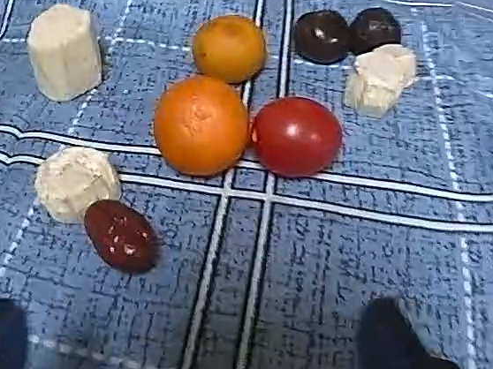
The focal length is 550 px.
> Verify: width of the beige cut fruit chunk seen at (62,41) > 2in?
Nope
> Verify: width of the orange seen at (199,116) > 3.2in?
Nope
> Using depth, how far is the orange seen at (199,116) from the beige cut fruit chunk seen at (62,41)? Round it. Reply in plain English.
The 3D distance between the orange seen at (199,116) and the beige cut fruit chunk seen at (62,41) comes to 8cm.
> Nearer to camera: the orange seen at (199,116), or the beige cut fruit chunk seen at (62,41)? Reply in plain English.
Between the orange seen at (199,116) and the beige cut fruit chunk seen at (62,41), the one that comes first in depth is the orange.
